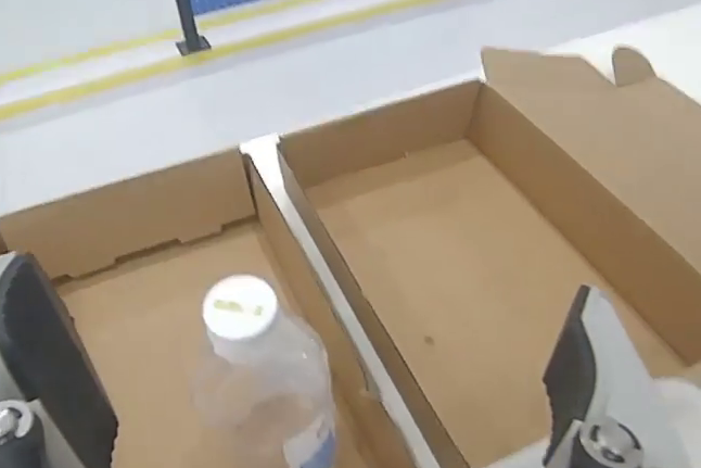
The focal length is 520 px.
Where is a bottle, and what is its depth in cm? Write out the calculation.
Pixel: (271, 403)
Edge pixels: (197, 397), (330, 374)
Span in the image = √((330 - 197)² + (397 - 374)²) = 135 px
True span ≈ 6.2 cm
Depth = focal length · true span / span in the image = 520 · 6.2 / 135 = 23.9 cm
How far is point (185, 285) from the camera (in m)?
0.436
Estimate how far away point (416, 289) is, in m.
0.423
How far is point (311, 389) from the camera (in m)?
0.243
